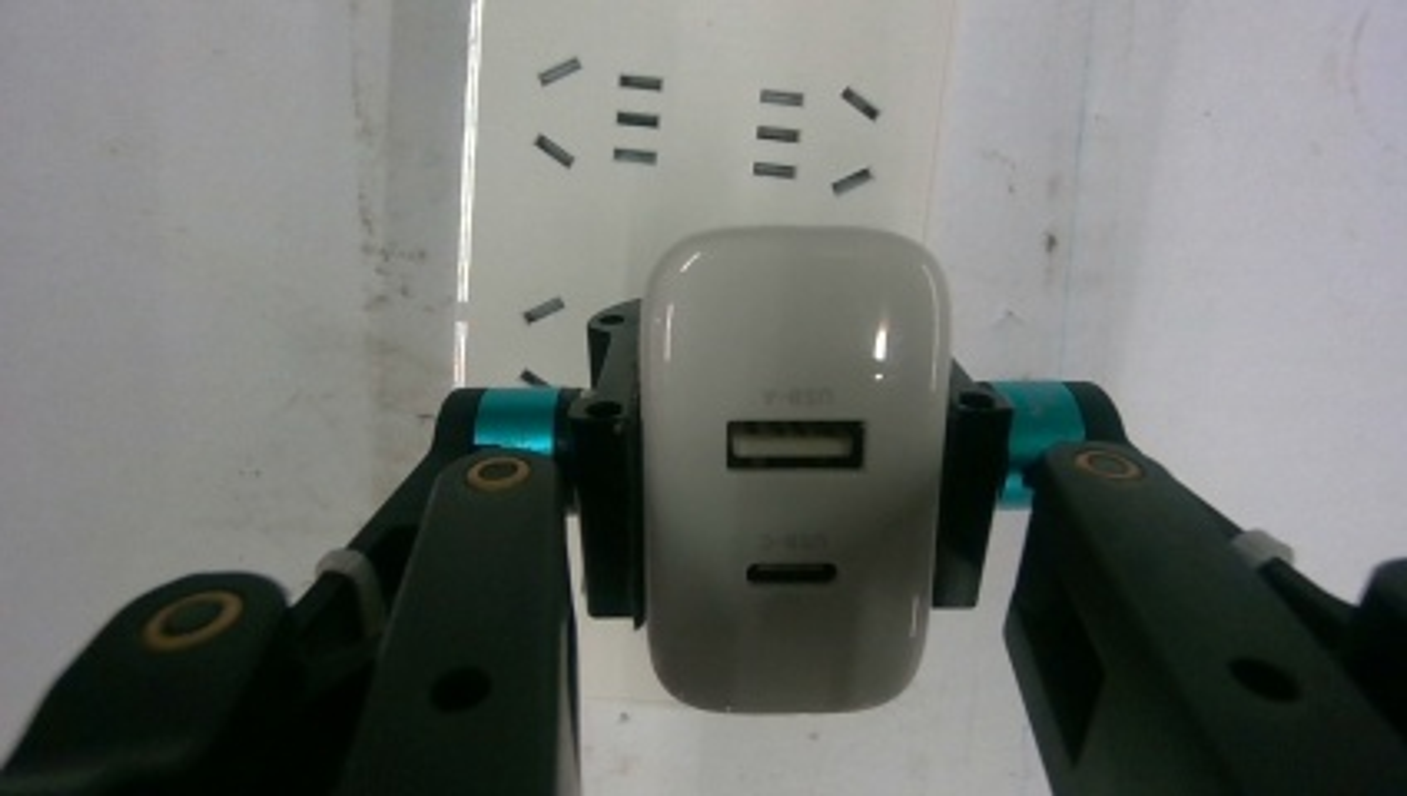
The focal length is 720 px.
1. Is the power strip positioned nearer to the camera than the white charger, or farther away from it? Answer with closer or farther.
farther
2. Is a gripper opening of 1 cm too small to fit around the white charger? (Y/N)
Y
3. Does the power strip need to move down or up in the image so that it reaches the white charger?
down
